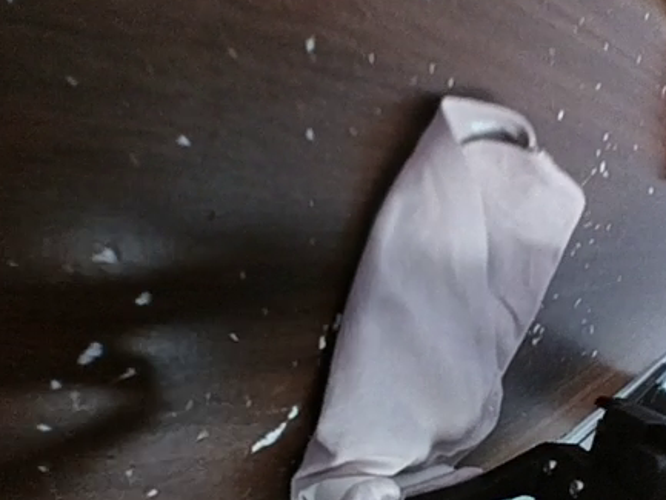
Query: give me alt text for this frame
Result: A piece of pale fabric lies on a dark wood-look surface scattered with small white flakes.
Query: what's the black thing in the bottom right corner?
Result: It looks like part of the gripper, black with a few small shiny spots that could be screws.
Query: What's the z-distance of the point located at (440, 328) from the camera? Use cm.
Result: 15.1
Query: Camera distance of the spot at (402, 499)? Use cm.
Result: 15.5
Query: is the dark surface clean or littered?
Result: It's littered with small white bits.
